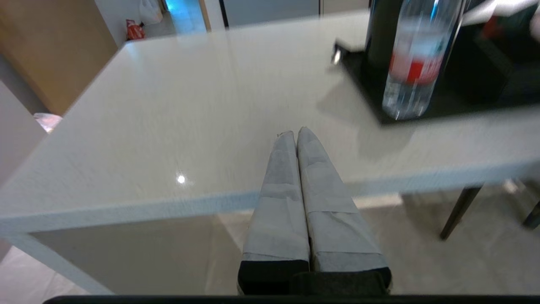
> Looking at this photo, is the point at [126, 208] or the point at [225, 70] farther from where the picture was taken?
point at [225, 70]
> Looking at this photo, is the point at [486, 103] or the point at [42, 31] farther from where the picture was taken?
point at [42, 31]
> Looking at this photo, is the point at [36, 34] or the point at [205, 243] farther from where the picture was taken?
point at [36, 34]
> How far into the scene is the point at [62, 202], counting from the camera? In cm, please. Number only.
37
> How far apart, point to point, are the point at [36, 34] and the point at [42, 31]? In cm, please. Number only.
7
